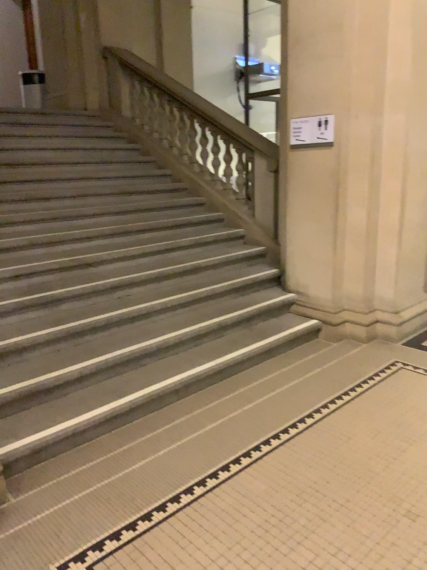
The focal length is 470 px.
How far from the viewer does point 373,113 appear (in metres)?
3.63

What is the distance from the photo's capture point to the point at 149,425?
278 cm

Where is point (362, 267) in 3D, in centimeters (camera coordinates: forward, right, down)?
(394, 125, -10)

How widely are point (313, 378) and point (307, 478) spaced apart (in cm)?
110

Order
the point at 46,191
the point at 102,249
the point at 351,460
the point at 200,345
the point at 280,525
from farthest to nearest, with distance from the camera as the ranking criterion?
the point at 46,191
the point at 102,249
the point at 200,345
the point at 351,460
the point at 280,525

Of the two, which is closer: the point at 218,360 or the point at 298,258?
the point at 218,360

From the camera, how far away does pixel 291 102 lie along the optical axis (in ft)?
12.9

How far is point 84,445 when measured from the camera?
102 inches

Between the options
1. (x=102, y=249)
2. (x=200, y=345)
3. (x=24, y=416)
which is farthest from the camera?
(x=102, y=249)

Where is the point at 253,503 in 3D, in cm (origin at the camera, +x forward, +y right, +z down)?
(212, 18, 101)

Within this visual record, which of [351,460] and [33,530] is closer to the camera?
[33,530]

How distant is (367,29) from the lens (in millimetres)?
3508

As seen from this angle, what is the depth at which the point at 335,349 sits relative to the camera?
3789mm

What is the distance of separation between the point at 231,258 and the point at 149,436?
89.9 inches

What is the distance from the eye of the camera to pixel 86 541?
1.92 metres

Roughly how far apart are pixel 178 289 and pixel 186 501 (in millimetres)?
2038

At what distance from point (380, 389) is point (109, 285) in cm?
215

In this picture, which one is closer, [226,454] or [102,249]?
[226,454]

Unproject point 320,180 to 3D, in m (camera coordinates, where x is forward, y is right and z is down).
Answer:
(3.87, 0.88, -0.80)

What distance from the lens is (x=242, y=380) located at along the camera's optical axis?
10.9ft

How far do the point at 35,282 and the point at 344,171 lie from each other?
2.55m

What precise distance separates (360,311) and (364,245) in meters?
0.57

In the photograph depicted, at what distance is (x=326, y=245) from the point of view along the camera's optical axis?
395 centimetres
